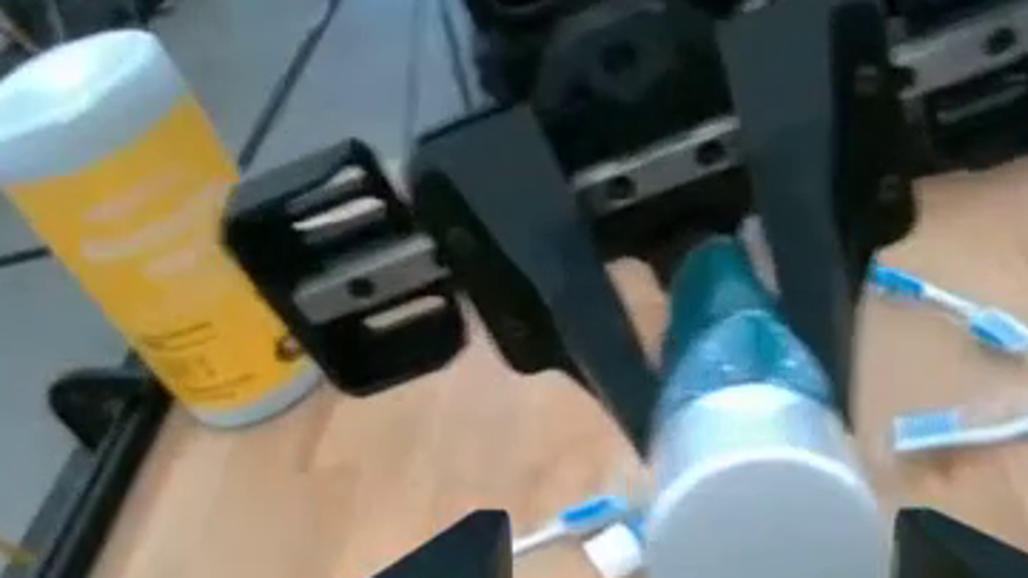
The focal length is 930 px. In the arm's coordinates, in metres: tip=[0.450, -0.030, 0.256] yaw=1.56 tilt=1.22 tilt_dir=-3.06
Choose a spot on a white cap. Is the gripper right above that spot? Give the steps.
White cap: at (761, 528)
Going straight down, the gripper lands at: (696, 540)
Offset right in the image ≈ 0.008 m
Offset up in the image ≈ -0.017 m
Image right, in the arm's axes = (cos(yaw), sin(yaw)) = (cos(1.56), sin(1.56)) = (0.011, 1.000)
Image up, in the arm's axes = (-sin(yaw), cos(yaw)) = (-1.000, 0.011)
Move = offset right × image right + offset up × image up = 0.008 × (0.011, 1.000) + (-0.017) × (-1.000, 0.011) = (0.017, 0.008) m
New position = tip + move = (0.450, -0.030) + (0.017, 0.008) = (0.467, -0.022) m
Distance to move = √(0.017² + 0.008²) = 0.019 m
Lined up (within 0.02 m)? 0.019 < 0.02, so yes
